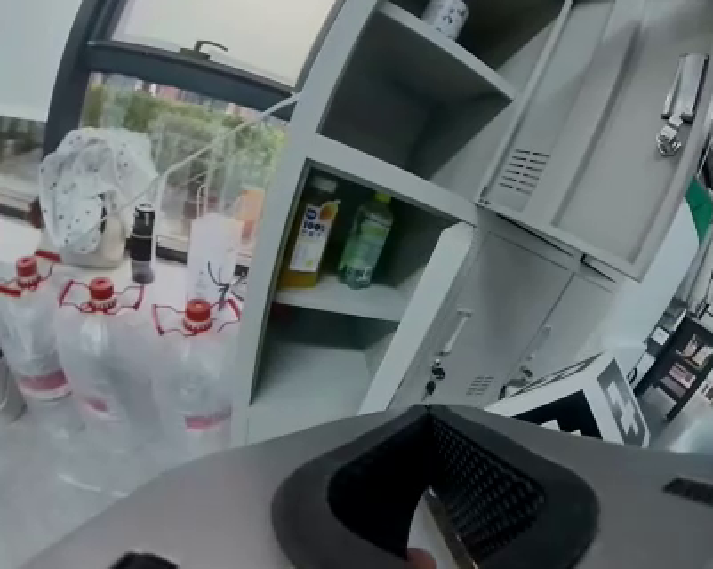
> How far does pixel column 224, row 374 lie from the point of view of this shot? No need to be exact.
61cm
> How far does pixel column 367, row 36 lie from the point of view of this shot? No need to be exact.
35cm
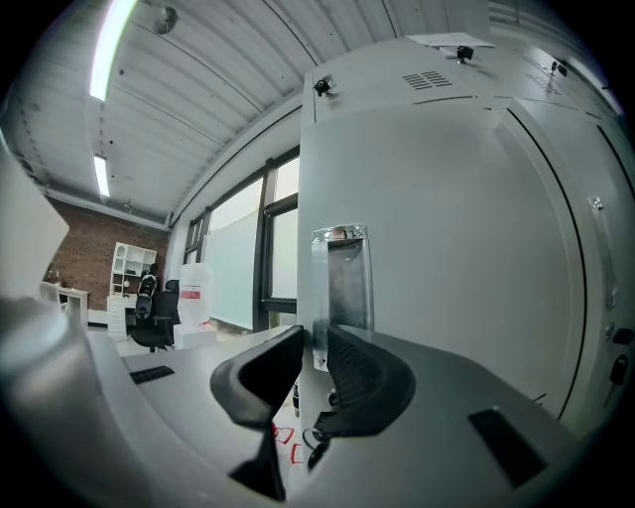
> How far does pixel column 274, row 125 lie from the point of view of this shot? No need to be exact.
118cm
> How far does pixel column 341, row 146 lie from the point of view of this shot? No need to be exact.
17cm
